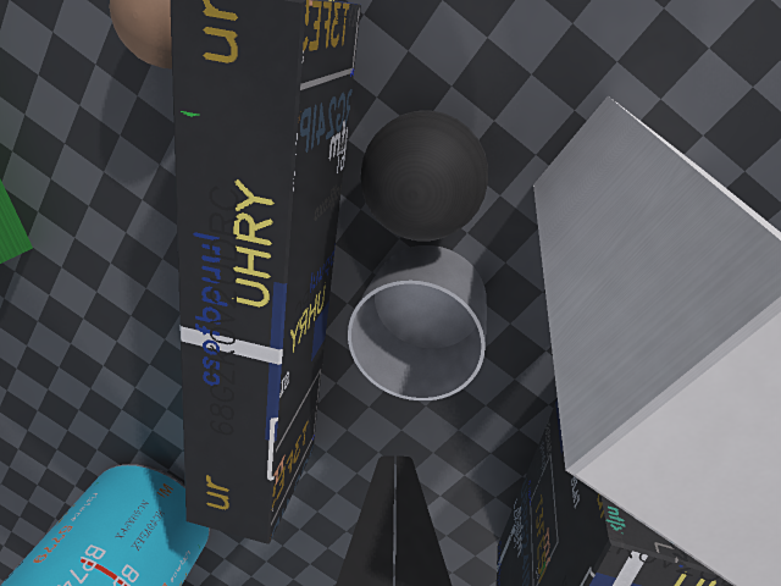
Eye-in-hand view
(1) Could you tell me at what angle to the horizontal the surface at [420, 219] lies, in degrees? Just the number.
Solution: 24
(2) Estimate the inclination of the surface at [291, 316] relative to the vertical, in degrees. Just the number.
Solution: 0
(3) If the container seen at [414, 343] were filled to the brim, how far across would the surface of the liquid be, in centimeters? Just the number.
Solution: 4.4
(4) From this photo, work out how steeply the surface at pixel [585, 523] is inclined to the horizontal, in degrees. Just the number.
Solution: 90
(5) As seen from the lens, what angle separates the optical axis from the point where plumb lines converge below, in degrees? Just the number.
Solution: 28
